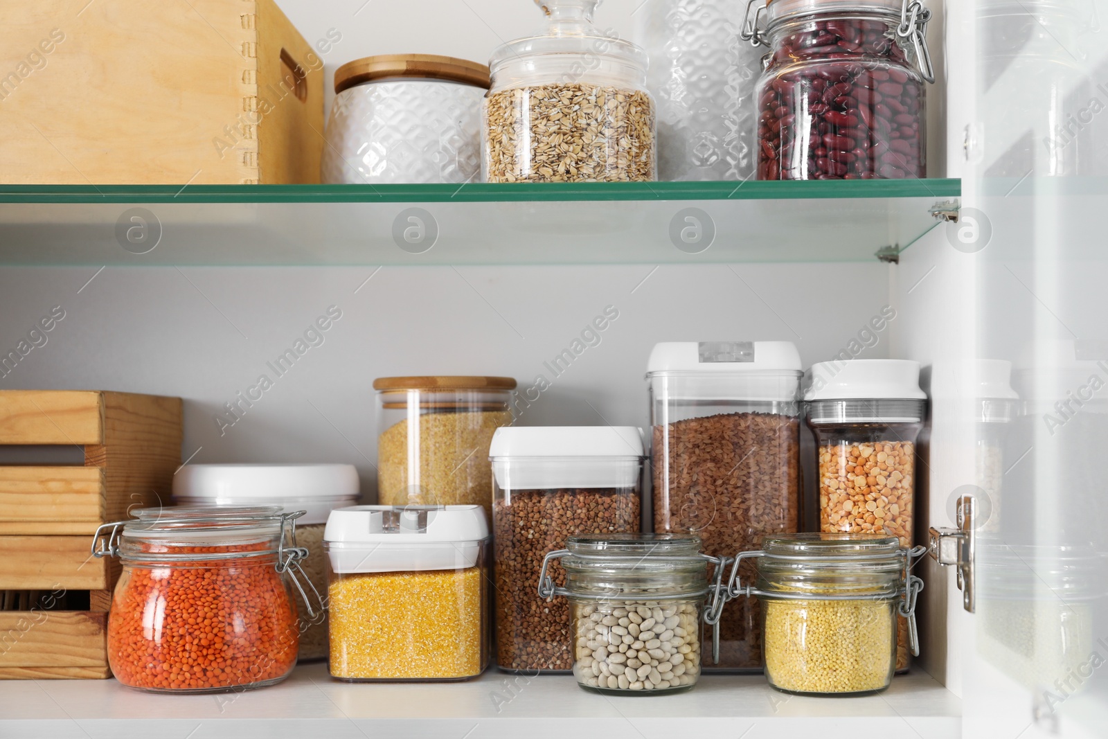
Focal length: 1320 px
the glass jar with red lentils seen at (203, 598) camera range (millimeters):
851
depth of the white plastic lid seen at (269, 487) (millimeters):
936
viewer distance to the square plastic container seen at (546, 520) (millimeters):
901
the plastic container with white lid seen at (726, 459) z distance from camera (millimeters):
900
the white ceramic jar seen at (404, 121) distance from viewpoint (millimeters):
927
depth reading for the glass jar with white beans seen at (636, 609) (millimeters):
844
